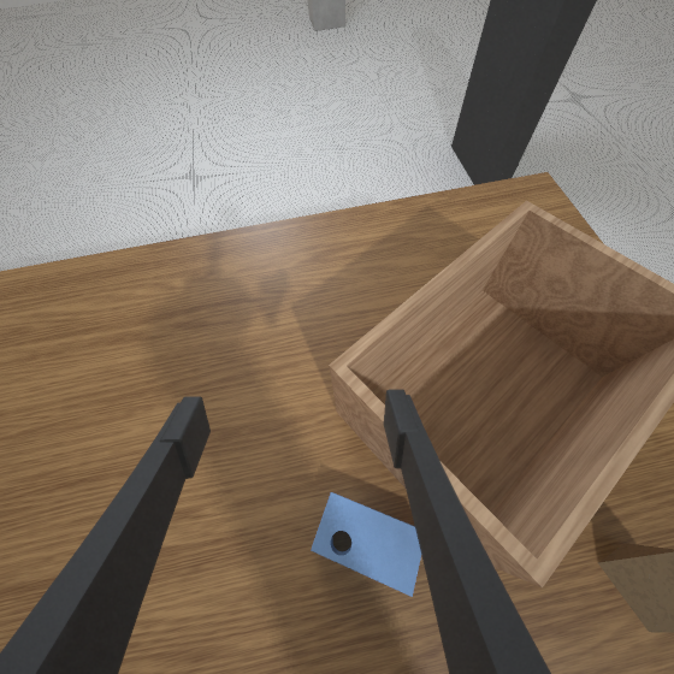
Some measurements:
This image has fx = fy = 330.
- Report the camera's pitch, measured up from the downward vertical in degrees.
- 28°.
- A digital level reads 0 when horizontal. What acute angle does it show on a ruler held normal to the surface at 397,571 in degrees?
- 90°.
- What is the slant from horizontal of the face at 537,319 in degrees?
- 90°.
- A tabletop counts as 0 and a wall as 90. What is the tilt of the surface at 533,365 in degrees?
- 0°.
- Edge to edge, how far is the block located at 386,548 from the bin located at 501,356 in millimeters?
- 14 mm.
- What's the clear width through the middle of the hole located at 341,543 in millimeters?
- 17 mm.
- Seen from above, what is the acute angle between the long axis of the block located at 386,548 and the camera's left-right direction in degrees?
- 20°.
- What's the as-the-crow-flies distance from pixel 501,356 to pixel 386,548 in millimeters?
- 222 mm.
